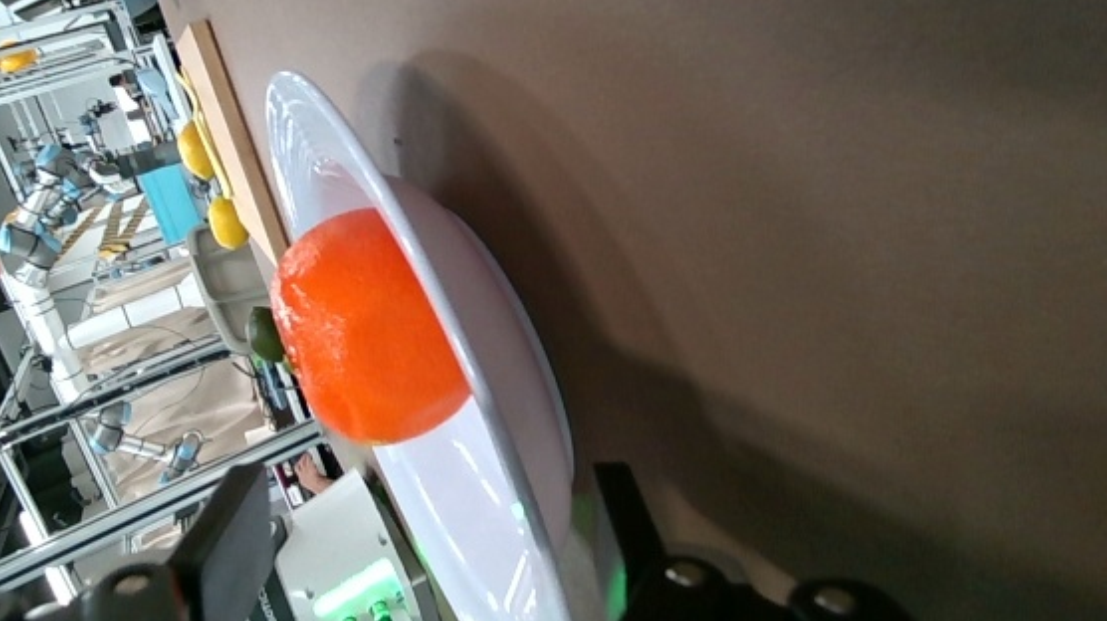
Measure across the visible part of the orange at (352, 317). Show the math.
Real size ≈ 6.7 cm
Endpoints: (310, 232), (413, 437)
Size in pixels = sqrt((413 - 310)^2 + (437 - 232)^2) = 229 px
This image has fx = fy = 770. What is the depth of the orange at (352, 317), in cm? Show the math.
Distance from the camera = focal length * real size / size in pixels = 770 * 6.7 / 229 = 22.5 cm
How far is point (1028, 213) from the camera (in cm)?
7.6
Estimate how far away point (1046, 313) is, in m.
0.08
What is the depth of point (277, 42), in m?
0.41
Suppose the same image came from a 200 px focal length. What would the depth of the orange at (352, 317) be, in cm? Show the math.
Distance from the camera = focal length * real size / size in pixels = 200 * 6.7 / 229 = 5.9 cm
